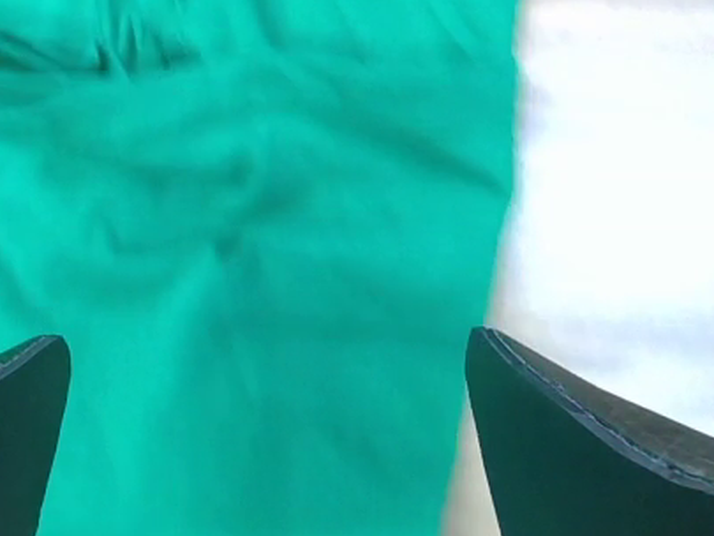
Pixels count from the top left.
How far does the green shirt near (233, 184) lie from the point of view of this shot (centimetres)? Round it.
Answer:
24 cm
Find the distance between pixel (300, 230) and the camera. (Unit: centimetres) Round it.
Answer:
24 cm
Pixel (492, 390) is it farther from camera than pixel (515, 307)?
Answer:
no
Estimate the distance from the camera to pixel (649, 533). (Unit: centimetres) Round it.
Answer:
8 cm
What's the depth to pixel (420, 508) (centimetres)? Round it.
Answer:
24 cm
